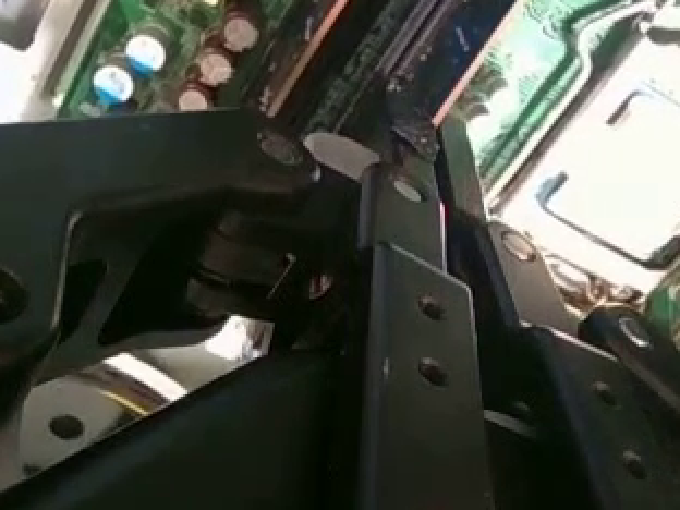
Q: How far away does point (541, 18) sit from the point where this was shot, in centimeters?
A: Approx. 17.2 cm.
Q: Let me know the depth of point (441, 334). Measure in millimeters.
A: Approx. 91 mm.
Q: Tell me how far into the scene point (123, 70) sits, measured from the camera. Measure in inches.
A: Approx. 6.8 in.
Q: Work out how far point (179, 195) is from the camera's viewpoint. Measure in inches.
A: Approx. 3.8 in.
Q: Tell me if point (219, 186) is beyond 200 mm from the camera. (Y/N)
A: N.
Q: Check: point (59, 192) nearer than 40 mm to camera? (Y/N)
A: N.
